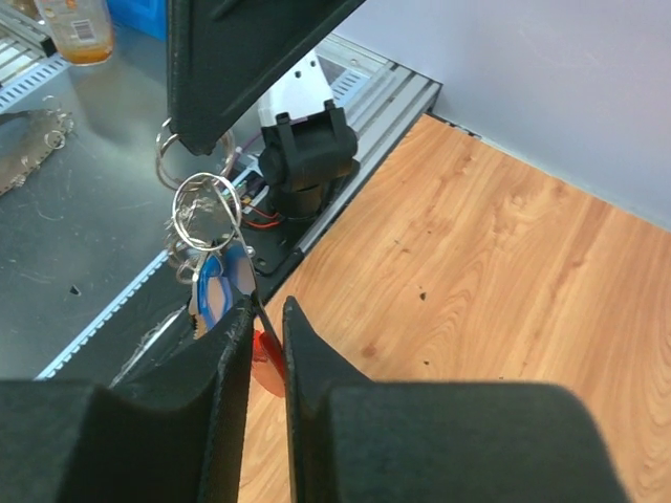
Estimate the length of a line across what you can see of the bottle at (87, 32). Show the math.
Physical span ≈ 8.4 cm
Edge pixels: (49, 32), (113, 32)
Span in pixels = 113 − 49 = 64 px
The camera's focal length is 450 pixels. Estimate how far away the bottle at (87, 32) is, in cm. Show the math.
Distance from the camera = focal length × physical span ÷ span in pixels = 450 × 8.4 ÷ 64 = 59.1 cm
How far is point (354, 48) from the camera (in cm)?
70.4
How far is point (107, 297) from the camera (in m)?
0.481
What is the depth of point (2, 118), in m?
0.608
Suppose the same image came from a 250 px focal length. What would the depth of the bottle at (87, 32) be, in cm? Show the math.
Distance from the camera = focal length × physical span ÷ span in pixels = 250 × 8.4 ÷ 64 = 32.8 cm
